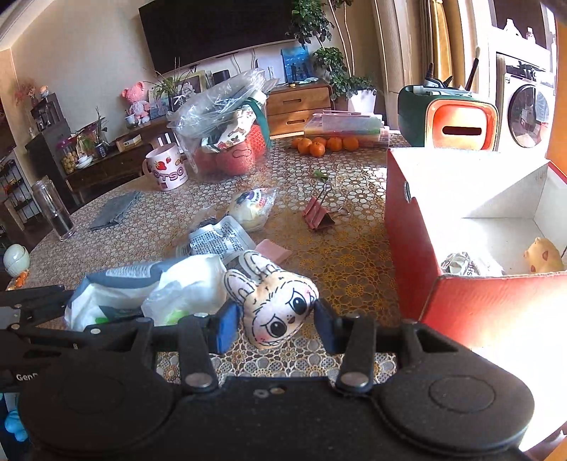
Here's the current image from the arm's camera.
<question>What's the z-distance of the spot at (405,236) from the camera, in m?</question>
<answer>Around 0.232 meters</answer>
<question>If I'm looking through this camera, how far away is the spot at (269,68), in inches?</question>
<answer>Around 67.2 inches</answer>
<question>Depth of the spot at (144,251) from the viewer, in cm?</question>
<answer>Around 41.5 centimeters</answer>
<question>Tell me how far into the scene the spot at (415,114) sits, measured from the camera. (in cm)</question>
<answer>Around 40.8 centimeters</answer>
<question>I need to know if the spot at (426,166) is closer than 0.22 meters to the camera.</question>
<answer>No</answer>
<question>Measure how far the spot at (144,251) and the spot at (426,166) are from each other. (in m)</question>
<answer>Around 0.452 meters</answer>
